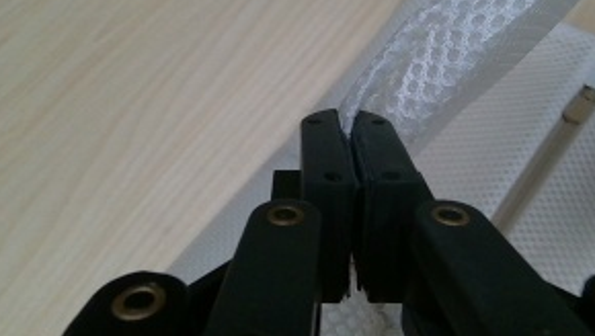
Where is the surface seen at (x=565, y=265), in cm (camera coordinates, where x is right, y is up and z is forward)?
(13.4, -4.9, 22.0)

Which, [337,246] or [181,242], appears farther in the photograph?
[181,242]

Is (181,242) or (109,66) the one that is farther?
(109,66)

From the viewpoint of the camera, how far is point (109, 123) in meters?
0.279

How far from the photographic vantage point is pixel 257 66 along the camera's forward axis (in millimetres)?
281

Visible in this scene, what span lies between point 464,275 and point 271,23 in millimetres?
258

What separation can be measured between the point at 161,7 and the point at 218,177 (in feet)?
0.443

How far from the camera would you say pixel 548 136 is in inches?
9.57

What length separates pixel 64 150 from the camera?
27.6cm

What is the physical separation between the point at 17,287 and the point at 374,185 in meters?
0.245

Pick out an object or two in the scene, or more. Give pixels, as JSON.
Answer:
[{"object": "mesh", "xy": [493, 15]}]

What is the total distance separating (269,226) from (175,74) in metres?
0.236

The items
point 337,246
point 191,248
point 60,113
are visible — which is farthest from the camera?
point 60,113

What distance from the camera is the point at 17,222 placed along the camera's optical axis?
10.34 inches

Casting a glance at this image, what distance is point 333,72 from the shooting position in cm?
27.3

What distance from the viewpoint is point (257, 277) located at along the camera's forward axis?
2.45 inches

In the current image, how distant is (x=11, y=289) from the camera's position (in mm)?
250

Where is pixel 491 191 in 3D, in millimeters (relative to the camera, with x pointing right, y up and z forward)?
(104, -13, 236)
